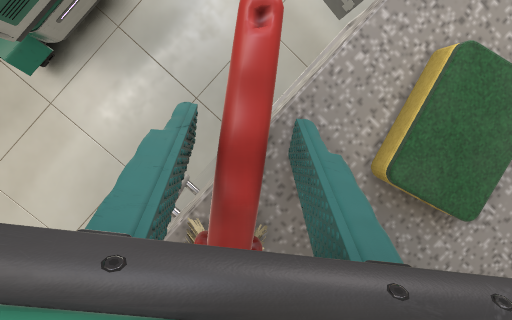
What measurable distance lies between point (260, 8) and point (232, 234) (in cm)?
10.3

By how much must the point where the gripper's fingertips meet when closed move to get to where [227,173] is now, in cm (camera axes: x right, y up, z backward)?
(-0.7, -2.4, 4.3)

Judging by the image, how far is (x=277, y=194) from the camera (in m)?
0.240

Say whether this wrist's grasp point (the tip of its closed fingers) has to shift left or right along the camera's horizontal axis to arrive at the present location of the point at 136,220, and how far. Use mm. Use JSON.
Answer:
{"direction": "left", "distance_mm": 26}

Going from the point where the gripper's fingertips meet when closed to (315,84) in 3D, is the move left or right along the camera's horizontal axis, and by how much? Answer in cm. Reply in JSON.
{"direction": "right", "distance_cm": 4.5}

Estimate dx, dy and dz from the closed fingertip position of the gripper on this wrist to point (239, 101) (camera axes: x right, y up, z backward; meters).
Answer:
(-0.001, 0.009, 0.049)

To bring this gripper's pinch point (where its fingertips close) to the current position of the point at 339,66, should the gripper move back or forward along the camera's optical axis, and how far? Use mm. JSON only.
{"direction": "forward", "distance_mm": 25}

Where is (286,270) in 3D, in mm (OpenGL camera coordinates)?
(6, -23, -76)

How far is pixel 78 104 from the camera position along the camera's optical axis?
1.053 meters

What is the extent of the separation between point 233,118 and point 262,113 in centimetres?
1.3

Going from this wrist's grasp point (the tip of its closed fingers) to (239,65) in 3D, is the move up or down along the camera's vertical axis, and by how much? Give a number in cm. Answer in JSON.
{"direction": "up", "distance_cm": 2.4}

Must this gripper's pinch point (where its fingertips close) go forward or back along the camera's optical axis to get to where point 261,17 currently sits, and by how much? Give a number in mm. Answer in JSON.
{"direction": "back", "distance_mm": 48}

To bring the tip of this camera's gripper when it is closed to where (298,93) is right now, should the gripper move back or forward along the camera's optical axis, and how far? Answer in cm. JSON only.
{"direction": "forward", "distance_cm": 2.6}

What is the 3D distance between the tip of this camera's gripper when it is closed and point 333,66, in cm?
7.6

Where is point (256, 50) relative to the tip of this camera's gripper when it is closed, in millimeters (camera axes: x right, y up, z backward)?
(7, 30, 54)

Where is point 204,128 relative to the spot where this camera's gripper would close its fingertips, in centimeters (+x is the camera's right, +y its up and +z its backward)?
(-15.1, 7.9, -88.3)

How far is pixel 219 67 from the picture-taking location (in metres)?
1.070

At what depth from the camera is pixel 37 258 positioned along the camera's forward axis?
0.068 metres

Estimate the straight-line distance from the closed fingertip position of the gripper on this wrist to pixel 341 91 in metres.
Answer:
0.074

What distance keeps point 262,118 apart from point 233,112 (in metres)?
0.013
